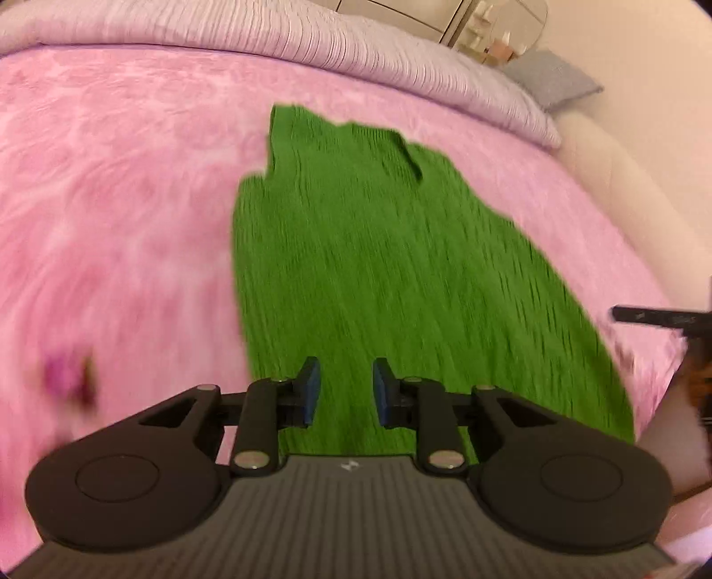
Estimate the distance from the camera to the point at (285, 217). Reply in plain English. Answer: From the viewpoint of this photo, the point at (285, 217) is 26.2 centimeters away.
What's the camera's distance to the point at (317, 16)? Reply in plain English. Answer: From the viewpoint of this photo, the point at (317, 16) is 62.0 centimeters away.
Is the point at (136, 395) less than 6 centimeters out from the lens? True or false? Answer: false
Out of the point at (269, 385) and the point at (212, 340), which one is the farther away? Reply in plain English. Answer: Of the pair the point at (269, 385) and the point at (212, 340), the one farther out is the point at (212, 340).
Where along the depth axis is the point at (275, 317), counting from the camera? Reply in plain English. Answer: Looking through the camera, the point at (275, 317) is about 20.2 centimeters away.
